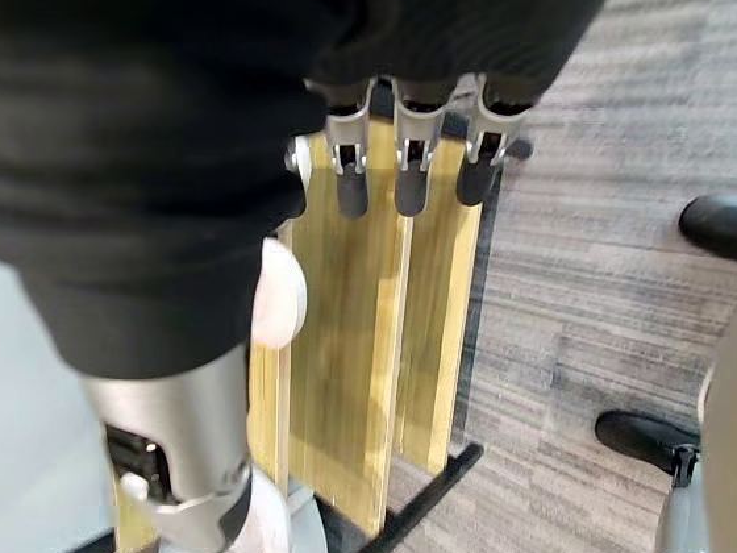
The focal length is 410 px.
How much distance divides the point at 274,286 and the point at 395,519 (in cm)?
41.7

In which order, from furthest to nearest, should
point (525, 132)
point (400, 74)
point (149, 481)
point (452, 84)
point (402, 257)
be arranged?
point (525, 132), point (402, 257), point (452, 84), point (400, 74), point (149, 481)

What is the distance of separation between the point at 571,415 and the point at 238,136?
72.1cm

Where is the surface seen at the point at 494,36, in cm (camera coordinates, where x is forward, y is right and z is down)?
(7.0, 2.0, -3.8)

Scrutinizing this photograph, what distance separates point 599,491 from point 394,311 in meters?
0.454

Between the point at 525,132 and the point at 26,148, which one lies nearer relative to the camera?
the point at 26,148

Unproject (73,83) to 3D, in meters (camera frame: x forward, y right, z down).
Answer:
(0.036, -0.027, -0.017)

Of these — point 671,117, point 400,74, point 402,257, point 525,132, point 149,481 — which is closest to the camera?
point 149,481

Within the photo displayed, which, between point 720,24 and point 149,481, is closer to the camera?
point 149,481

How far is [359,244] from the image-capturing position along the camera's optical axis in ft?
1.588

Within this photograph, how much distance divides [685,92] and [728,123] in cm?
5.9

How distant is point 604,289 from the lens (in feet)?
2.003

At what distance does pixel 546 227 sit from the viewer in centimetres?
64.4

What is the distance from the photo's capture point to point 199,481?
63 mm

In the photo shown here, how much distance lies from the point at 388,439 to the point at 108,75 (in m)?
0.522

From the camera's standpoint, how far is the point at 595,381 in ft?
2.063

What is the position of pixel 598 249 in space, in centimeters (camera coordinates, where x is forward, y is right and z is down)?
(61.0, 31.6, -3.7)

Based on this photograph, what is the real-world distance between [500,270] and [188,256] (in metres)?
0.685

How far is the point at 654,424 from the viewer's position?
57.6 cm

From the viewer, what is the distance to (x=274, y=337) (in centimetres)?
32.9

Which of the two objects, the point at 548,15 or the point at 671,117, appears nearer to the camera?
the point at 548,15

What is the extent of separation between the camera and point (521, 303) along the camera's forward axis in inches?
26.73

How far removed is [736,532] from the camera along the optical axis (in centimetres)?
14.3
